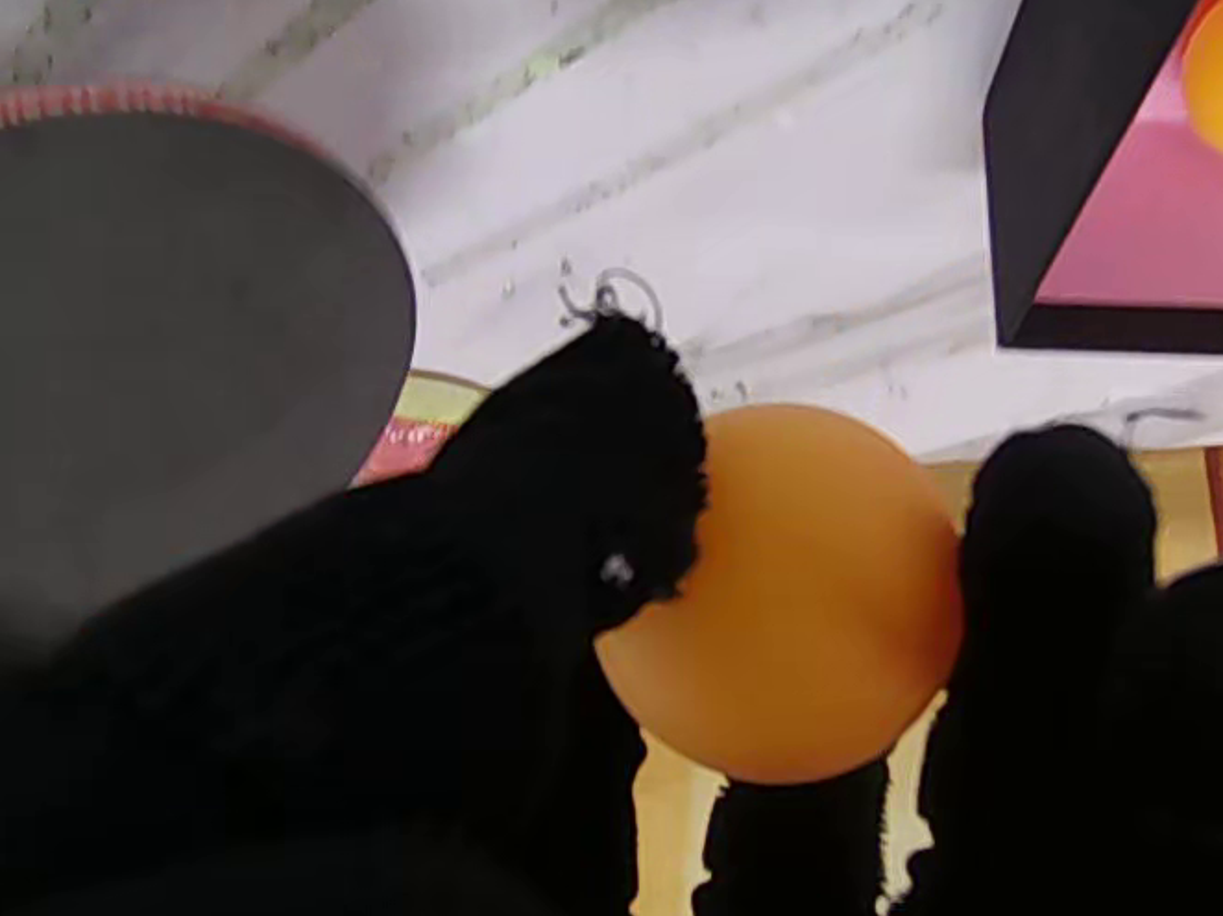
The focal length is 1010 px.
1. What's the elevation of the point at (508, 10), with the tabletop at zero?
Around 0.0 centimeters.
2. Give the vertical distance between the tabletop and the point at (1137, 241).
Around 4.3 centimeters.
